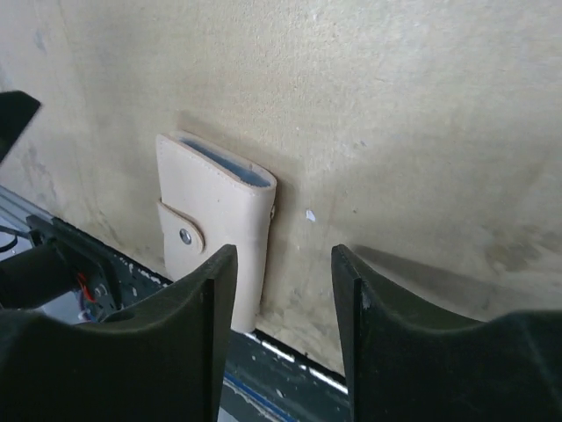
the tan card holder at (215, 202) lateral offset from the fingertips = left by 3.4 cm
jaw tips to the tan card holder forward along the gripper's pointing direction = 3.0 cm
